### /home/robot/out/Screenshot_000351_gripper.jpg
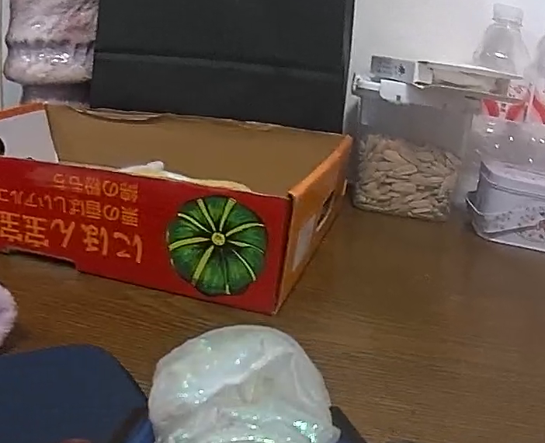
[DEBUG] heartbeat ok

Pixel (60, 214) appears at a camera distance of 34.0cm.
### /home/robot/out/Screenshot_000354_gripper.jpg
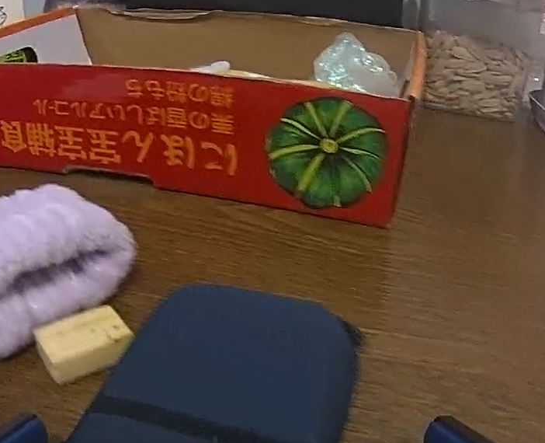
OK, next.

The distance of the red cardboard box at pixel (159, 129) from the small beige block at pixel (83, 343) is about 14.5cm.
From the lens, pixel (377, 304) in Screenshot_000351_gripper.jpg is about 35.4cm away.
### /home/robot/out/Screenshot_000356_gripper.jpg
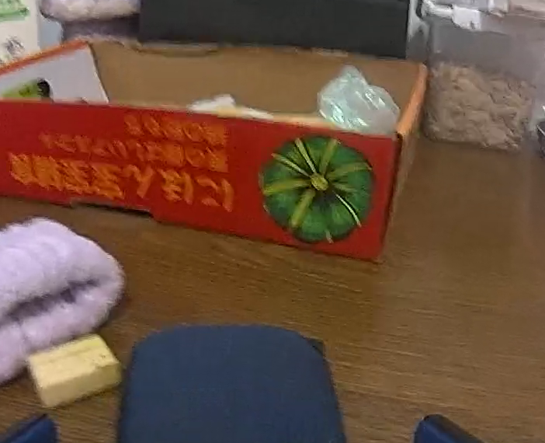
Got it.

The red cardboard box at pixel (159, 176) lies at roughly 31.8cm from the camera.
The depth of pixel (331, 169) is 28.6cm.
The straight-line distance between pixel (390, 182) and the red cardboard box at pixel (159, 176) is 12.7cm.
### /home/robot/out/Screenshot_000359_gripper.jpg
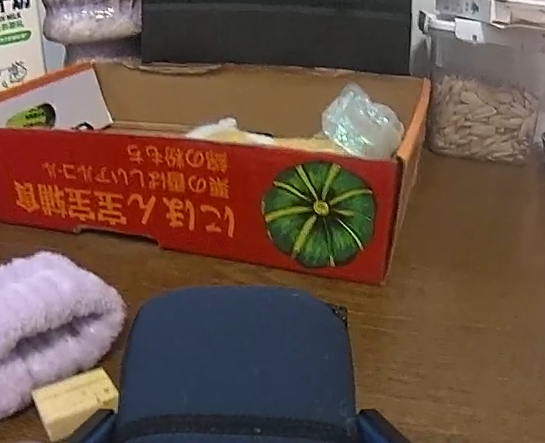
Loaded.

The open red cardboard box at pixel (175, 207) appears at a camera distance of 31.7cm.
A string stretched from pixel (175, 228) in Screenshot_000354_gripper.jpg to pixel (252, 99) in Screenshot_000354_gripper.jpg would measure 7.4cm.
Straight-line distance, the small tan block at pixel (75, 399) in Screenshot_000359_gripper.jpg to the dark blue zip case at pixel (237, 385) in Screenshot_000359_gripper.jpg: 10.2cm.
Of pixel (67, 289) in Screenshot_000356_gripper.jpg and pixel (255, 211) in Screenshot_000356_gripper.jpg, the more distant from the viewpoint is pixel (255, 211) in Screenshot_000356_gripper.jpg.
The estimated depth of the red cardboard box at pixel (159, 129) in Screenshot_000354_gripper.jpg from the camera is 30.0cm.
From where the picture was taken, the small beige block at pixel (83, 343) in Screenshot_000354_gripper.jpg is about 18.7cm away.
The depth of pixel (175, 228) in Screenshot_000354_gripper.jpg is 28.4cm.
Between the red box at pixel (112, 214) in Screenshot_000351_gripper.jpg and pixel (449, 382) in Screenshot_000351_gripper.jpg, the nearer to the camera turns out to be pixel (449, 382) in Screenshot_000351_gripper.jpg.
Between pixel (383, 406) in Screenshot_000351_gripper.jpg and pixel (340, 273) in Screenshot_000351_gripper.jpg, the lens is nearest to pixel (383, 406) in Screenshot_000351_gripper.jpg.
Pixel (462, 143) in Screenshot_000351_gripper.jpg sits 51.7cm from the camera.
